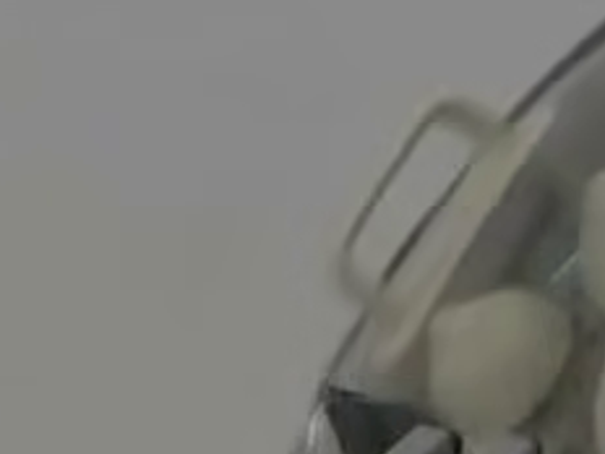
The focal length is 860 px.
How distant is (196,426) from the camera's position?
0.627 m

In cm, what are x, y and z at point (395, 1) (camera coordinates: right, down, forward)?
(6.5, -16.7, 65.4)

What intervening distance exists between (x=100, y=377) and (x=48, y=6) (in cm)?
27.5

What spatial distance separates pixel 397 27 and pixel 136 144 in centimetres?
21.1

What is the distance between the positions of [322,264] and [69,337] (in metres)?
0.194

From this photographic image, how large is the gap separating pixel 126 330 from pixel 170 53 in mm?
208

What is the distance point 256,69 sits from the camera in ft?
2.108

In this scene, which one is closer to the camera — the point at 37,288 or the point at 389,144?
the point at 37,288

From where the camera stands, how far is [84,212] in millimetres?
619

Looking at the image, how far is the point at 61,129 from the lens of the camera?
2.025ft

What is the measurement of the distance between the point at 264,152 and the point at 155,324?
0.151m

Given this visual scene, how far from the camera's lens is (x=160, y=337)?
0.626m

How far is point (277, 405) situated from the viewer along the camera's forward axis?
639 millimetres

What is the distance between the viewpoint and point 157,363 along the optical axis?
62.5 cm

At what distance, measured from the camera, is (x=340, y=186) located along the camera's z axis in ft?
2.143

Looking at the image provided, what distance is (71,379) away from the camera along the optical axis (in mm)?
613

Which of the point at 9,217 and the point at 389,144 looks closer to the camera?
the point at 9,217

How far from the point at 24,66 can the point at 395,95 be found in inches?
10.85

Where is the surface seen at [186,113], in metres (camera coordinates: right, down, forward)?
(-0.087, -0.084, 0.634)

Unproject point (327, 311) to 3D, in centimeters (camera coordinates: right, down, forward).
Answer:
(1.5, 6.2, 65.0)
